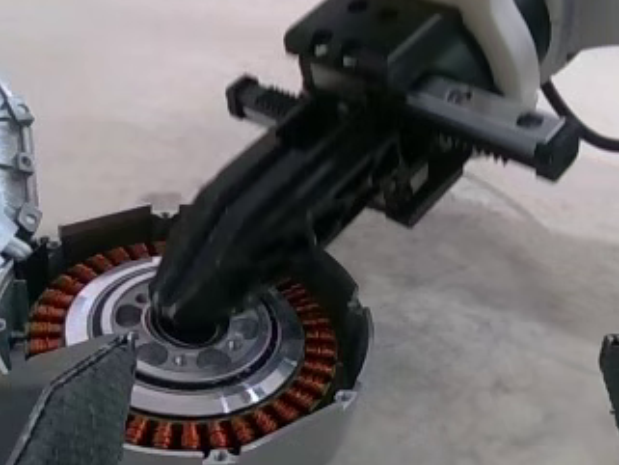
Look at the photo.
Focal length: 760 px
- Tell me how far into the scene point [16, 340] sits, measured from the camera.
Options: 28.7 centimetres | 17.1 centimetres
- 17.1 centimetres
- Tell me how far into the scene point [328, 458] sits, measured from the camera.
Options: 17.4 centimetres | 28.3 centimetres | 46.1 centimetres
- 17.4 centimetres
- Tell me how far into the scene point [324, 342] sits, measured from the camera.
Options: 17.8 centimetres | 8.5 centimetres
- 17.8 centimetres
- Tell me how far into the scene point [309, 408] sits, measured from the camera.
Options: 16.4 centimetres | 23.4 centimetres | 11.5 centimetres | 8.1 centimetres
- 16.4 centimetres
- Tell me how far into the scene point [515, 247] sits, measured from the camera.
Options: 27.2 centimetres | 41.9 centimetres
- 27.2 centimetres
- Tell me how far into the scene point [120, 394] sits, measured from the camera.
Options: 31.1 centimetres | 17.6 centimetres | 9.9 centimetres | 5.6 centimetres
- 9.9 centimetres
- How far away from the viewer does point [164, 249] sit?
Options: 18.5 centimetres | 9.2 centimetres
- 18.5 centimetres
